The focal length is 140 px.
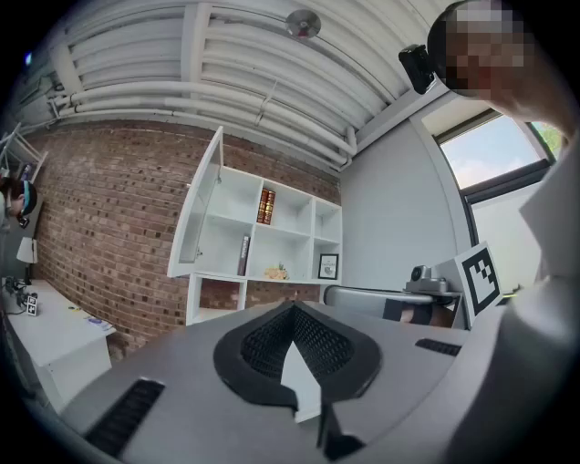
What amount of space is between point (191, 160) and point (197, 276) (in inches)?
39.43

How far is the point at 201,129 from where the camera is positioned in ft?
3.46

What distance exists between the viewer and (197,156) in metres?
1.00

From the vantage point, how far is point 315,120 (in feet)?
4.24

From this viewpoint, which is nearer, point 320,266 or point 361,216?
point 320,266

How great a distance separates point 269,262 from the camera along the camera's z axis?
102.6 centimetres

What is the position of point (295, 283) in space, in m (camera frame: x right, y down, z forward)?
(0.043, 0.456, 1.156)

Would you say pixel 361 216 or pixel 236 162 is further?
pixel 361 216

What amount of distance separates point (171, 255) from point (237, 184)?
71.2 centimetres

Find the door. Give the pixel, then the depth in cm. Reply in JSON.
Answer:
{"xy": [201, 203], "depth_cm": 55.0}

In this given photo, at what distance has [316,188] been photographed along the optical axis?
149.9 cm

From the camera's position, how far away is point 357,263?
1257 mm

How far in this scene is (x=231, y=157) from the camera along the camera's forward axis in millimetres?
1134

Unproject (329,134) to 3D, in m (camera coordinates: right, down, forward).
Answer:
(0.367, -0.906, 1.090)

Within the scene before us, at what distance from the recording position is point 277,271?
2.656 feet

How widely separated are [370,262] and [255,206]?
3.581 feet

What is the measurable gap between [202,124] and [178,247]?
1.42 metres

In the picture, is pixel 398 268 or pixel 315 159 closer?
pixel 398 268
